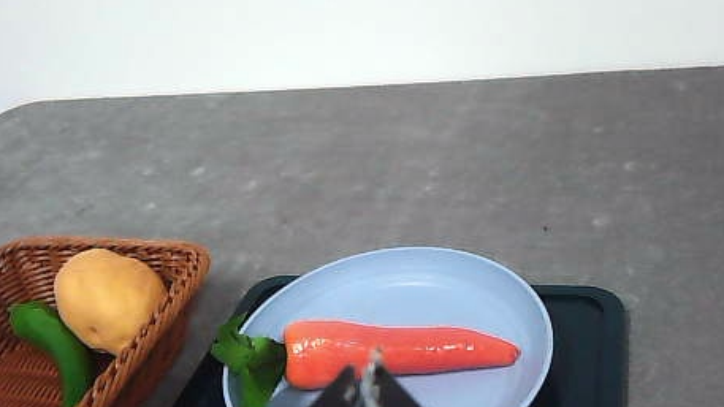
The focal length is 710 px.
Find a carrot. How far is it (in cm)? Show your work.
Pixel: (323, 347)
Opposite edges: (287, 354), (518, 354)
Size in the image = 518 − 287 = 231 px
Actual size ≈ 13.3 cm
Distance = focal length × actual size / size in the image = 710 × 13.3 / 231 = 40.9 cm
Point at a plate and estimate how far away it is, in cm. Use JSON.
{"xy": [407, 284], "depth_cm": 48.1}
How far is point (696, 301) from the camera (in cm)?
44.2
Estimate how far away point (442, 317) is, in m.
0.457
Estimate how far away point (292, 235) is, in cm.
58.7
